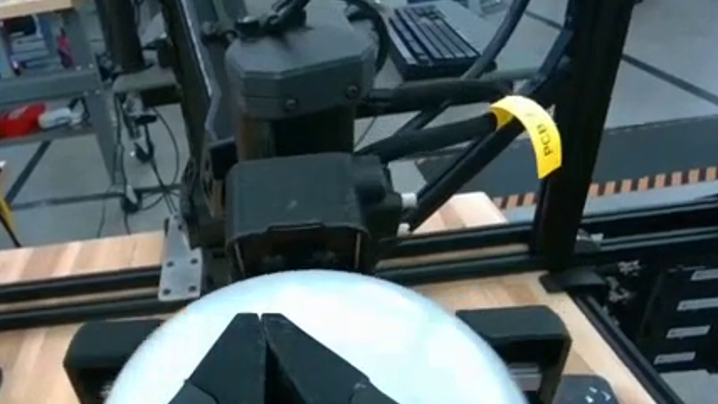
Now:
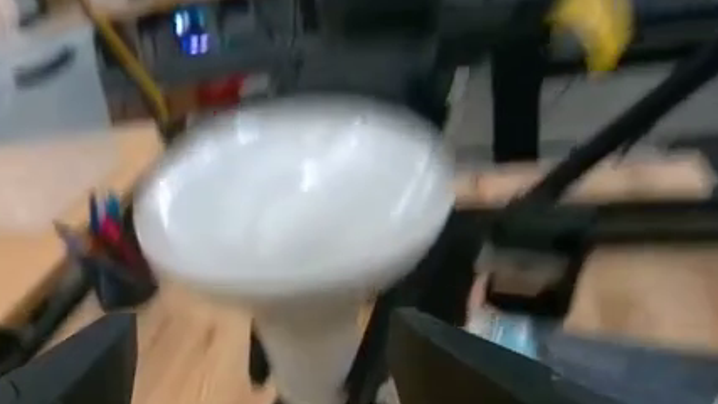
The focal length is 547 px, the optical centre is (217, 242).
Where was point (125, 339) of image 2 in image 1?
on the gripper
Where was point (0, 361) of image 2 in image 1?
out of view
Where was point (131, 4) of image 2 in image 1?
out of view
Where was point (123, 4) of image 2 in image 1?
out of view
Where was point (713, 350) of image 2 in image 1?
hidden
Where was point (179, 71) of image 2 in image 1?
out of view
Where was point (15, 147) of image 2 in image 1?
out of view
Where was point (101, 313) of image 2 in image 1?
out of view
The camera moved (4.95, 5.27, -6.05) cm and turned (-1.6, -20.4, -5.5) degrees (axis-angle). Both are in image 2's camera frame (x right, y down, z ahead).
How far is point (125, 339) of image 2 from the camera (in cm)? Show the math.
In image 1: it moves with the camera, so can't triangulate
Estimated depth ≈ 9.7 cm
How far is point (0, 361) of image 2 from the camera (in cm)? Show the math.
In image 1: out of view, so can't triangulate
Estimated depth ≈ 65.8 cm
